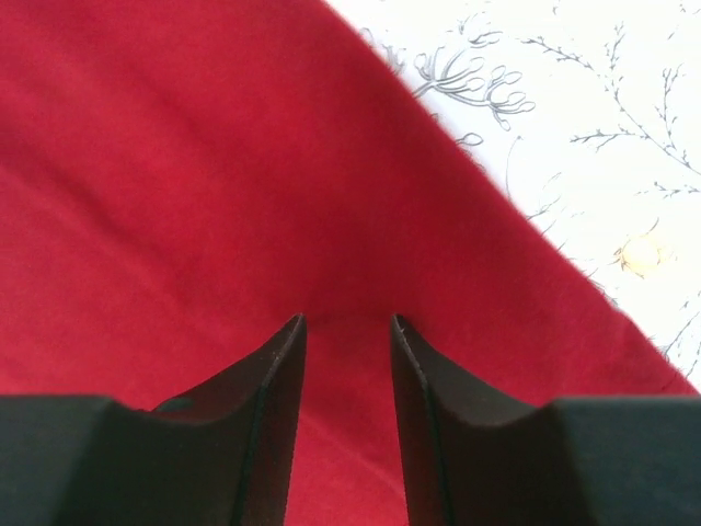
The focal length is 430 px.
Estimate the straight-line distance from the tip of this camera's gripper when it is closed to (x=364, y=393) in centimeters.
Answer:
4.0

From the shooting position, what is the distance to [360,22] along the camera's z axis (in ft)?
0.39

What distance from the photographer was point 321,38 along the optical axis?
0.12m

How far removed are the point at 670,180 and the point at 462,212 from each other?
62 millimetres

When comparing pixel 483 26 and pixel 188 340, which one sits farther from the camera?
pixel 188 340

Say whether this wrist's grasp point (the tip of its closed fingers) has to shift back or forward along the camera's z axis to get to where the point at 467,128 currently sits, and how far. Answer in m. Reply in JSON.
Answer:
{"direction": "back", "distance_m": 0.021}

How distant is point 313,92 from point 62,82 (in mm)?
79

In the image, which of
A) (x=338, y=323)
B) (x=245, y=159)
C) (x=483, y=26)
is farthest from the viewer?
(x=338, y=323)

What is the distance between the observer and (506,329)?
154 mm

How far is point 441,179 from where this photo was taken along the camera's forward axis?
0.439 feet

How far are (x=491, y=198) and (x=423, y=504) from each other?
0.301 ft

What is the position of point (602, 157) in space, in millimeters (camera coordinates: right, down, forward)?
(76, -33, 128)

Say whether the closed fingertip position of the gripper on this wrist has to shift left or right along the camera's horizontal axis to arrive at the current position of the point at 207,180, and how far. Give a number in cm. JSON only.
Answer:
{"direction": "left", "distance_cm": 4.6}

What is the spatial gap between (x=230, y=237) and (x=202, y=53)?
57 millimetres

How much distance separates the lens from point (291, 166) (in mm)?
137

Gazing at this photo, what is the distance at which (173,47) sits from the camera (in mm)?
125

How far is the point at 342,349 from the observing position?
16.4 centimetres

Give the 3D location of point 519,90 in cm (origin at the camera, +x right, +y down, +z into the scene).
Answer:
(4.8, -5.1, 12.2)

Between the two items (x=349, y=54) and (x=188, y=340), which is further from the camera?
(x=188, y=340)

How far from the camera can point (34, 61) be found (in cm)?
13.0

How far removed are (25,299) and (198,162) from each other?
9.9 cm

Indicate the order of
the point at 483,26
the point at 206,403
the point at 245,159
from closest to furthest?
the point at 206,403, the point at 483,26, the point at 245,159

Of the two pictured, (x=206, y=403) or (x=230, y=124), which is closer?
(x=206, y=403)

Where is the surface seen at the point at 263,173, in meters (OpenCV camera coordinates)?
(-0.028, -0.030, 0.139)

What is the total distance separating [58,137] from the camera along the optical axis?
0.458 ft

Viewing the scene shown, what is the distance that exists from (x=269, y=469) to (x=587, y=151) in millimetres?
122

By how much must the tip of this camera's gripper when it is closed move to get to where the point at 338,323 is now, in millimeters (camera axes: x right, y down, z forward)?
(-3, 2, 11)
